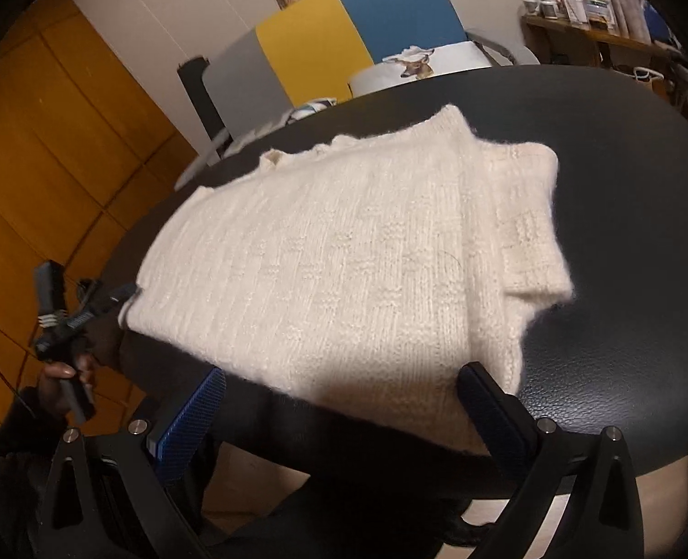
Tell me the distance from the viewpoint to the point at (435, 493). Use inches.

4.0 in.

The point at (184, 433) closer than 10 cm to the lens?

Yes.

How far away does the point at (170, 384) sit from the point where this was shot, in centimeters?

23.8 cm.

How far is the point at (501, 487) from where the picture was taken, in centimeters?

8.9 cm.

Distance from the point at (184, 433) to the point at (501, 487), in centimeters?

13.6 cm.

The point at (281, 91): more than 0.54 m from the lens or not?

Yes.

